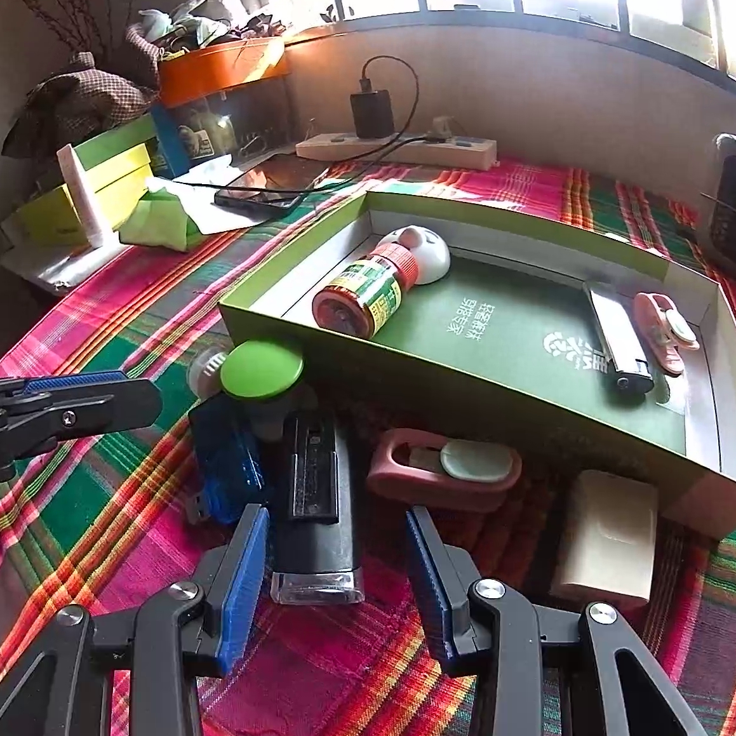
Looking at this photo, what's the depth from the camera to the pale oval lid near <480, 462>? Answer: 11.3 centimeters
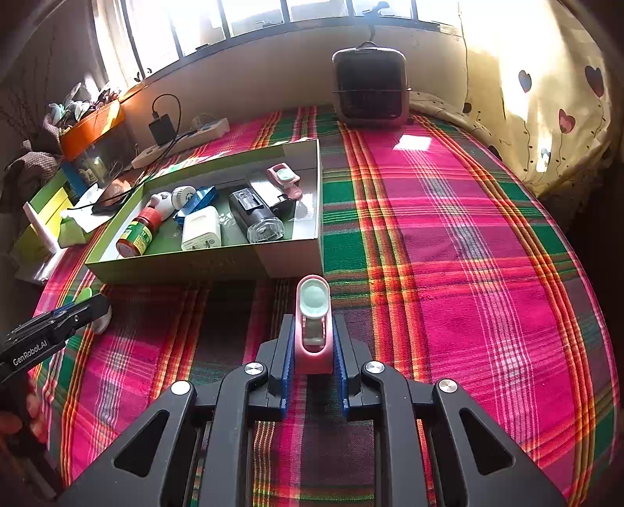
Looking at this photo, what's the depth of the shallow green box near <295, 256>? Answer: 14.5 centimeters
